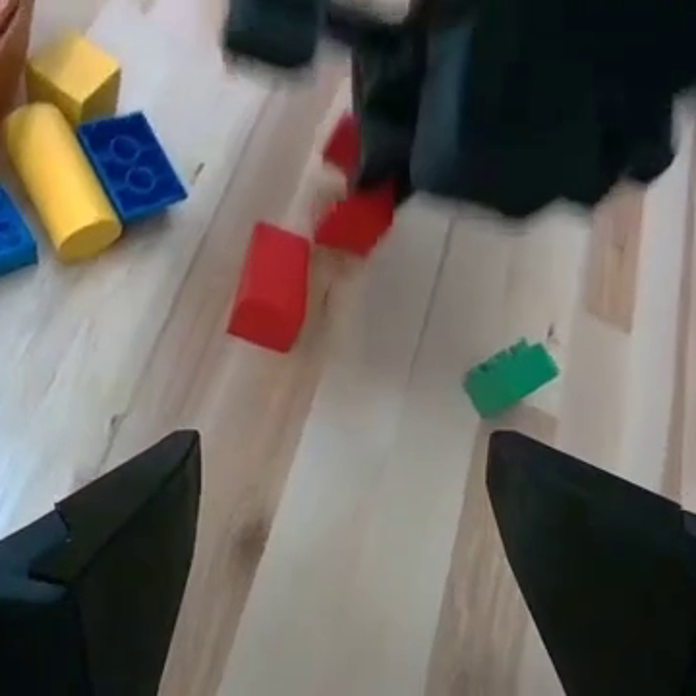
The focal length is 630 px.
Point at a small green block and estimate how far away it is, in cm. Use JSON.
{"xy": [519, 368], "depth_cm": 30.2}
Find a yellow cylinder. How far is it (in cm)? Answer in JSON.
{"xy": [58, 176], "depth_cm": 25.8}
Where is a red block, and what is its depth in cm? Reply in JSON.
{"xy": [269, 306], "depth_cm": 27.6}
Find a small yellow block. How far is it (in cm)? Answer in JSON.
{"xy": [72, 68], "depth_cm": 27.3}
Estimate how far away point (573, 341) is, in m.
0.360
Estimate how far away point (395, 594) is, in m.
0.277
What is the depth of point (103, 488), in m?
0.080
